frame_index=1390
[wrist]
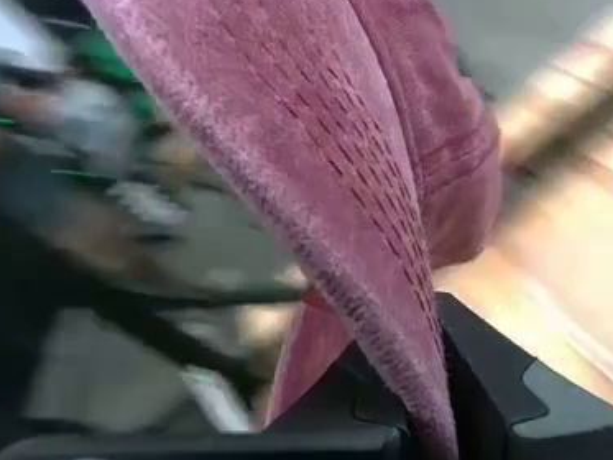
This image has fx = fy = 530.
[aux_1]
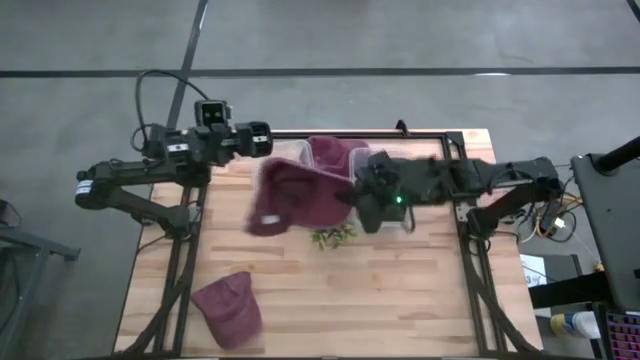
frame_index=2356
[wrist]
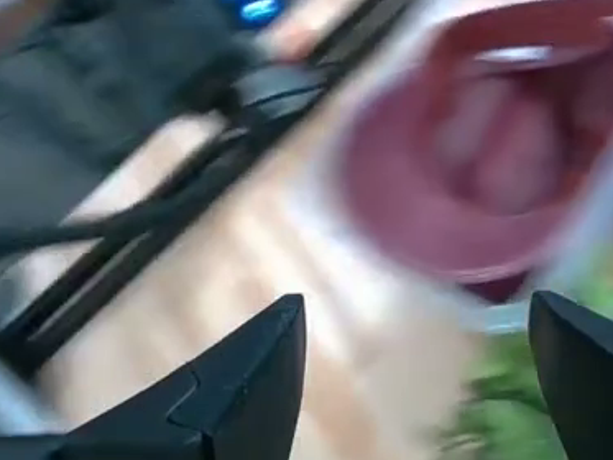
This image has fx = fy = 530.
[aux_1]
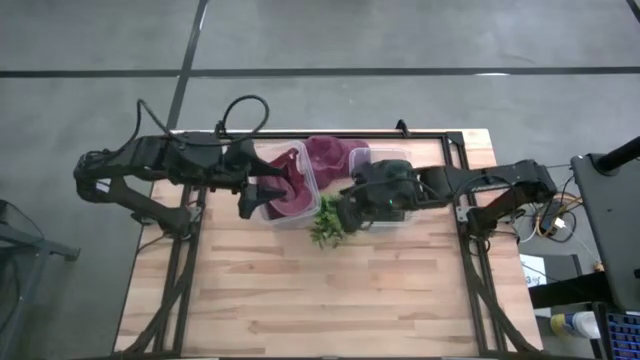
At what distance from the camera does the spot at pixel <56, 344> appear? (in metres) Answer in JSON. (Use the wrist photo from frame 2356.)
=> {"value_m": 0.641}
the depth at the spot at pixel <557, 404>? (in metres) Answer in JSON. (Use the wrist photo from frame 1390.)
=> {"value_m": 0.059}
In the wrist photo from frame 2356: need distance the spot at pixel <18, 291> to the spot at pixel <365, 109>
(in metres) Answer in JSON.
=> {"value_m": 0.547}
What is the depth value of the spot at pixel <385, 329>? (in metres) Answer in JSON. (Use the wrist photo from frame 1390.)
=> {"value_m": 0.069}
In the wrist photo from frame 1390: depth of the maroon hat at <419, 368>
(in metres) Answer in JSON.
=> {"value_m": 0.069}
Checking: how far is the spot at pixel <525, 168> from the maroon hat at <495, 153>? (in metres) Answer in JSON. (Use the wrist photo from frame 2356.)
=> {"value_m": 0.022}
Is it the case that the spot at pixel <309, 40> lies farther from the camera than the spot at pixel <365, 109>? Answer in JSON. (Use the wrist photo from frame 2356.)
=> {"value": true}
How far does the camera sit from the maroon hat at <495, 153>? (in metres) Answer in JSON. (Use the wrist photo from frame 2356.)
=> {"value_m": 0.342}
